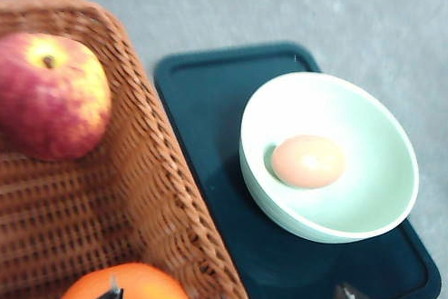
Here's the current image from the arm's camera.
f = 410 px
Would someone be mistaken to describe the green bowl at (374, 194) as smaller than the egg at (307, 161)? Answer: yes
Which way, right or left in the image, would the egg at (307, 161) be shoved if the red-yellow apple were pushed straight into it? Answer: right
Which direction would be a mistaken instruction for sliding from the red-yellow apple over to the egg at (307, 161) in this image, left or right? Answer: left
If the green bowl at (374, 194) were pushed directly away from the centre of the photo, which way would it move in the image, right or left? Answer: right
If one were laid flat on top of the other, which could completely hide the other from above, the green bowl at (374, 194) or the egg at (307, 161)? Answer: the green bowl
